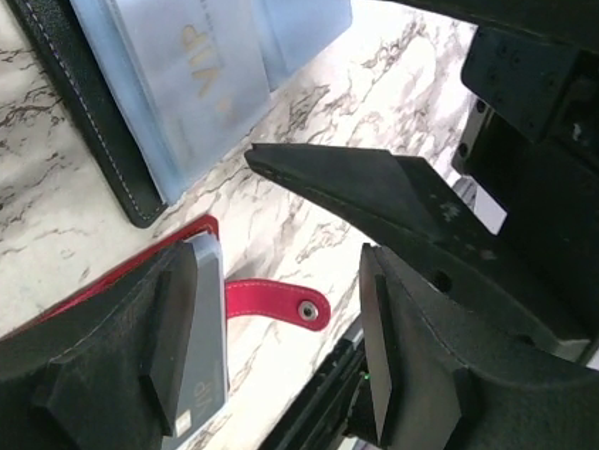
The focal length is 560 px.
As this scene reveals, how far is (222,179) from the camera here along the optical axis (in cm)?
24.3

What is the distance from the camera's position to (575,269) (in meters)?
0.165

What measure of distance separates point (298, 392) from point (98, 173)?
25.8 cm

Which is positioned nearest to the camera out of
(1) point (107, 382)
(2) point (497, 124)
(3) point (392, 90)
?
(1) point (107, 382)

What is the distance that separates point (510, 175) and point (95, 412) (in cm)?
17.6

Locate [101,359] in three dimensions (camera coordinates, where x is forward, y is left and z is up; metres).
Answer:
(0.085, 0.030, -0.020)

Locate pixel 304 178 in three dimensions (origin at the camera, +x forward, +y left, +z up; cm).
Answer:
(19.2, -0.2, 1.6)

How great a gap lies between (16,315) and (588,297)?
0.561 feet

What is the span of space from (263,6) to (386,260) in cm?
13.0

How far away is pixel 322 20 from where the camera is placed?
0.253 m

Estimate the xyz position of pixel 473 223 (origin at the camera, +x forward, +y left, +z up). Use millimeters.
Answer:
(193, -60, 1)

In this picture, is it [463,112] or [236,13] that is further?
[463,112]

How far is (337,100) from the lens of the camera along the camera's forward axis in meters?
0.313

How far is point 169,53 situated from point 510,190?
0.441 feet

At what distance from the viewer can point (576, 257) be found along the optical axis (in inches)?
6.45

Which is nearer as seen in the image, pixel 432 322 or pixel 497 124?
pixel 432 322

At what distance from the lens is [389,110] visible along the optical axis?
1.268 ft

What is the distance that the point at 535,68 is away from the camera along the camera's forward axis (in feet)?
0.574

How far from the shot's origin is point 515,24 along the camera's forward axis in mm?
138

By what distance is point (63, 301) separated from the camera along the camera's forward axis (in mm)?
186

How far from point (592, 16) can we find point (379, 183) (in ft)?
0.294

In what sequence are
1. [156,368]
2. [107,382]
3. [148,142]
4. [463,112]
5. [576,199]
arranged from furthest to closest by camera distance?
[463,112] → [148,142] → [576,199] → [156,368] → [107,382]

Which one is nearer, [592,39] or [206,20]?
[592,39]
